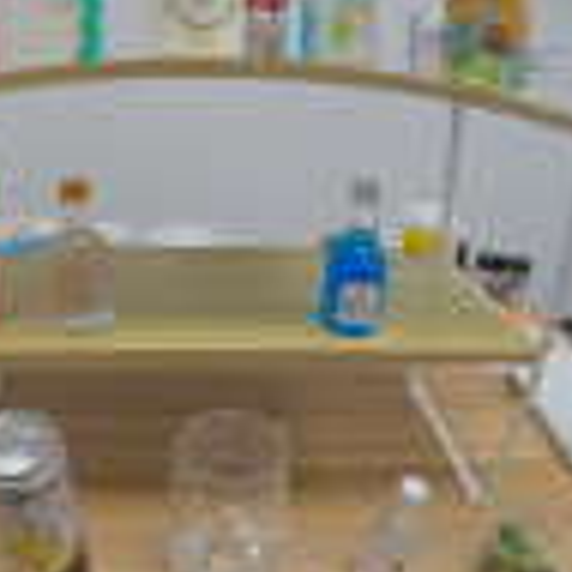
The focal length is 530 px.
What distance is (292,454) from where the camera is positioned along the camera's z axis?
18.30 inches

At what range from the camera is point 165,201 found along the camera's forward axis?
210.8 centimetres

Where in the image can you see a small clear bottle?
[394,538]

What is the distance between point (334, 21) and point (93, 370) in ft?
1.494

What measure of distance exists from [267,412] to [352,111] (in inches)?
70.95

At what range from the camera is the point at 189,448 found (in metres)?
0.286

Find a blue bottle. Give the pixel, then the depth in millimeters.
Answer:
[352, 279], 328 millimeters

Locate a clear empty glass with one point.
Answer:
[225,514]

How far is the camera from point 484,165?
2.255 meters

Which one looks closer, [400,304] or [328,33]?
[328,33]

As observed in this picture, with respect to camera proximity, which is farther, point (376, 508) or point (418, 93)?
point (376, 508)

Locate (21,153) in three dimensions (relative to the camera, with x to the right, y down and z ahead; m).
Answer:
(-1.052, -0.580, 1.919)

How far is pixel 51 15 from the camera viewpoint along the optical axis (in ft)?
0.801

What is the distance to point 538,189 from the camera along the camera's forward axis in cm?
234.0

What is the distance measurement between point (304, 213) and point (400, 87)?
1963 mm

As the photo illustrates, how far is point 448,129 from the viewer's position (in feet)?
7.092

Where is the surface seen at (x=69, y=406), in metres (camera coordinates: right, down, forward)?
(-0.221, 0.120, 0.496)

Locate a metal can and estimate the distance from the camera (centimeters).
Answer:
[27, 508], 22.6 centimeters

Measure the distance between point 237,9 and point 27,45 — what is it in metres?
0.116

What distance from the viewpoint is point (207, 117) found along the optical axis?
2.003 metres

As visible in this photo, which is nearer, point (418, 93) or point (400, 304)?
point (418, 93)

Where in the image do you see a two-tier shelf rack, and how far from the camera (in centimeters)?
(213,322), 34.9 centimeters
